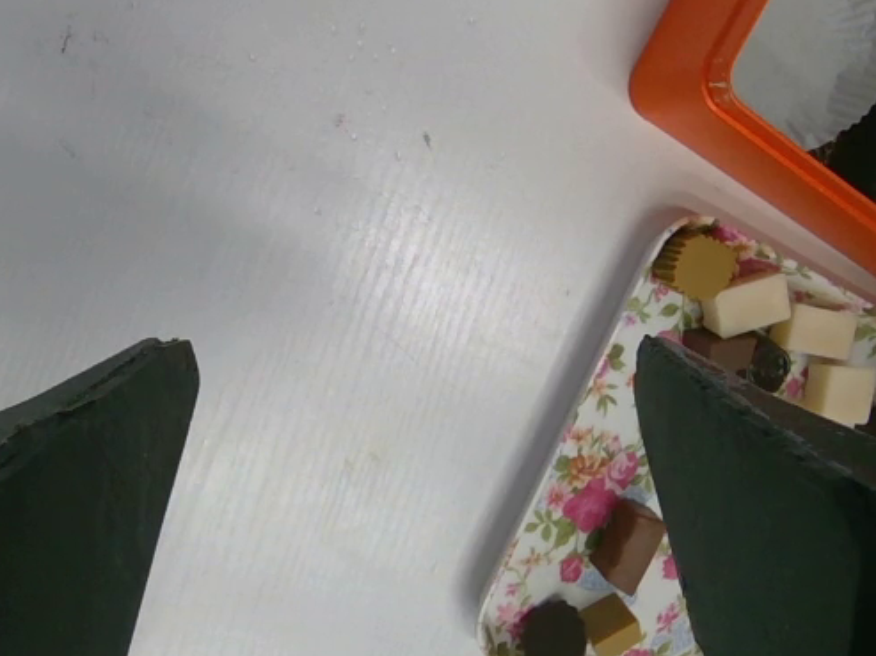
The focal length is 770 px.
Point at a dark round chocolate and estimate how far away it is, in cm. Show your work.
Pixel: (549, 642)
Endpoints: (519, 637), (585, 637)
Span in pixels = 585 - 519 = 66 px
Real span ≈ 2.9 cm
Distance from the camera = focal length * real span / span in pixels = 770 * 2.9 / 66 = 33.8 cm
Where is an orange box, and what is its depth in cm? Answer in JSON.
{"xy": [686, 102], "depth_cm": 28.7}
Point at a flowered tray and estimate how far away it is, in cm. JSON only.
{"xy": [597, 473], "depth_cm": 34.3}
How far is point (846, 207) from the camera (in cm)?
29.6
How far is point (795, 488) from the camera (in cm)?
8.6
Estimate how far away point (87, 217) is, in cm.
27.4
